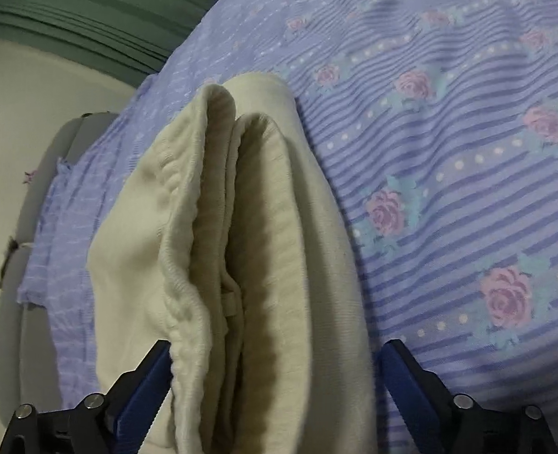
Operator: Which one is closer up, pixel x=369, y=109 or pixel x=435, y=104?
Robot: pixel x=435, y=104
Operator: Estimate the camera's range to pixel x=419, y=152.
Robot: 11.4cm
Operator: Say which is more distant from the camera: pixel x=97, y=401 or pixel x=290, y=246.
Robot: pixel x=290, y=246
Operator: How much distance separates the camera from pixel x=182, y=371?
Robot: 7.9cm
Operator: Would pixel x=492, y=208 be more than 4cm from the camera in this shot? Reply YES or NO.
Robot: YES
Operator: how far between pixel x=435, y=104 and pixel x=182, y=371
Robot: 15.4cm
